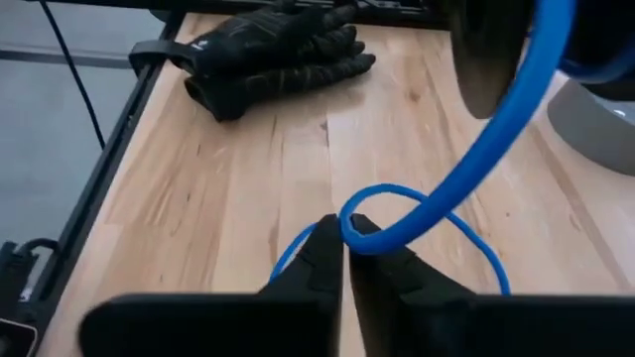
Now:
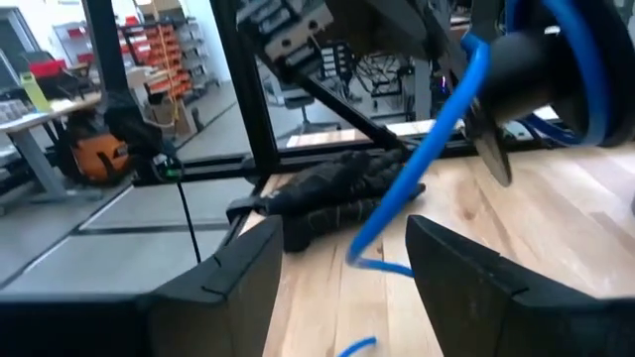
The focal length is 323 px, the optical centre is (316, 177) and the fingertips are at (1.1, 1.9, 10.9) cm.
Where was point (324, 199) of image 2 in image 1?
[266, 60]
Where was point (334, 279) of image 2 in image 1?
[275, 155]
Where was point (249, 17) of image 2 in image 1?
out of view
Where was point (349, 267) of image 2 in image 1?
[291, 143]
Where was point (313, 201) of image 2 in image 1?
[252, 61]
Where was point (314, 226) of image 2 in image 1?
[252, 93]
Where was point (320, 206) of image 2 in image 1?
[261, 68]
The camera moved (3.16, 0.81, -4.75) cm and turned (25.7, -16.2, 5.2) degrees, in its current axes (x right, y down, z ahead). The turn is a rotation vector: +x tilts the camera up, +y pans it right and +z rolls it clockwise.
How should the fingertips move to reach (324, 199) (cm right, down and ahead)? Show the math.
In image 1: (266, 60)
Lens distortion: small
With the camera's turn undone = (266, 60) rotated by (-25.7, 16.2, -5.2) degrees = (356, 211)
Shift in x = 356 - 324 = 32 px
Pixels from centre = 356 - 316 = 40 px
Depth = (focal length * move right - pixels from centre * move ahead) / shift = (323 * 3.16 - 40 * (-4.75)) / 32 = (1020.68 - (-190)) / 32 = 1210.68 / 32 = 37.8 cm
Right of the camera = (x - centre x) * depth / focal length = (324 - 316) * 37.8 / 323 = 0.9 cm
Down from the camera = (y - centre y) * depth / focal length = (199 - 177) * 37.8 / 323 = 2.6 cm
From the fingertips = (right, down, depth) - fingertips = (0.9, 2.6, 37.8) - (1.1, 1.9, 10.9) = (-0.2, 0.7, 26.9) cm
Would the fingertips close on that exact spot? no
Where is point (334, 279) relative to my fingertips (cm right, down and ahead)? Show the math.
In image 1: (275, 155)
Lens distortion: small
With the camera's turn undone = (275, 155) rotated by (-25.7, 16.2, -5.2) degrees = (374, 307)
Shift in x = 374 - 334 = 40 px
Pixels from centre = 374 - 316 = 58 px
Depth = (focal length * move right - pixels from centre * move ahead) / shift = (323 * 3.16 - 58 * (-4.75)) / 40 = (1020.68 - (-275.5)) / 40 = 1296.18 / 40 = 32.4 cm
Right of the camera = (x - centre x) * depth / focal length = (334 - 316) * 32.4 / 323 = 1.8 cm
Down from the camera = (y - centre y) * depth / focal length = (279 - 177) * 32.4 / 323 = 10.2 cm
From the fingertips = (right, down, depth) - fingertips = (1.8, 10.2, 32.4) - (1.1, 1.9, 10.9) = (0.7, 8.3, 21.5) cm
Would the fingertips close on that exact spot? no
